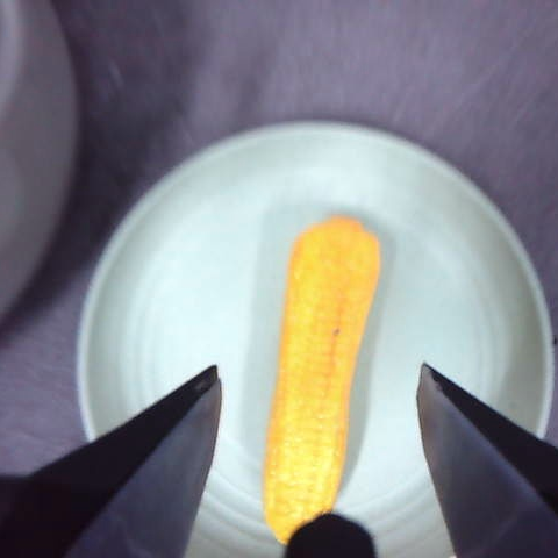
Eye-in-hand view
Find: distance between gripper tips and the plate located at column 452, row 269. In centimeters, please.
Answer:
13.2 centimetres
